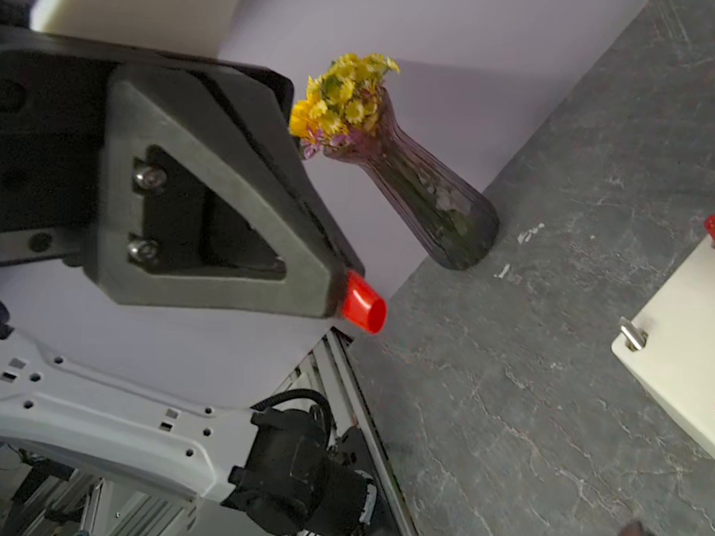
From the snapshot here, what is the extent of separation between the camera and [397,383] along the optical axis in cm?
64.0

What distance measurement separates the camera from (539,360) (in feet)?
1.589

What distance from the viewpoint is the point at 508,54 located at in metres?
0.724

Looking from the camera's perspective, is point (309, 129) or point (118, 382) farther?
point (309, 129)

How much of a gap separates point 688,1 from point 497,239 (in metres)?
0.402

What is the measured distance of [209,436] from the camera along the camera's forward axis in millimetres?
487

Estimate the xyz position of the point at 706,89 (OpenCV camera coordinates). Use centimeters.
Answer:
(38.5, -18.9, 50.3)

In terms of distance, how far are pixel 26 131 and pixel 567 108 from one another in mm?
681

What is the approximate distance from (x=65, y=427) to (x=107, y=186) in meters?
0.356

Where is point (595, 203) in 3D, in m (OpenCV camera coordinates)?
(0.267, -0.069, 0.544)

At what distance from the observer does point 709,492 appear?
302 mm

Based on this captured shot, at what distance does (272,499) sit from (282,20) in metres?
0.495

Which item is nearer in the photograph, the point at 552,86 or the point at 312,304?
the point at 312,304

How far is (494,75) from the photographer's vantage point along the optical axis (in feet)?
2.395

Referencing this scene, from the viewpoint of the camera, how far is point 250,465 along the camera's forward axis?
1.610 feet

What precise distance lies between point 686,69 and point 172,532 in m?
0.904

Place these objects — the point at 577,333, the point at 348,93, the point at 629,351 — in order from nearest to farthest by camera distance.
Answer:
1. the point at 629,351
2. the point at 577,333
3. the point at 348,93

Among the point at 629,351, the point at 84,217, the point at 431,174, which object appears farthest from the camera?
the point at 431,174

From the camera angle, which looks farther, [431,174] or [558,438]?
[431,174]

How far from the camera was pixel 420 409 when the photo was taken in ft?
1.911

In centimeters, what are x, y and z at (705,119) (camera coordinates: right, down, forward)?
(36.8, -15.0, 48.3)

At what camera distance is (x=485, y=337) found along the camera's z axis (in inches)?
22.20

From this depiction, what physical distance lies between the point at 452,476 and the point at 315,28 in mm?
513
